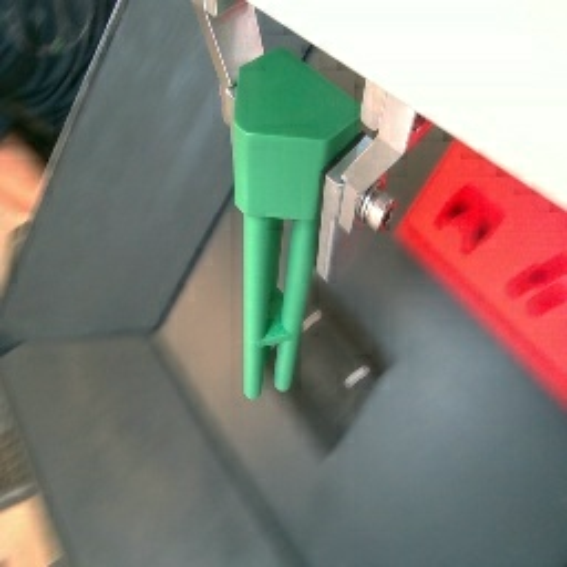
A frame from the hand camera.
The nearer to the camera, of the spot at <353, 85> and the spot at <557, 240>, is the spot at <557, 240>.
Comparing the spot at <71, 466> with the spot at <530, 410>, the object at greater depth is the spot at <71, 466>.
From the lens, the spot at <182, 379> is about 53.0 centimetres away.
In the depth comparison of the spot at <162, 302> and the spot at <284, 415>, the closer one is the spot at <284, 415>.
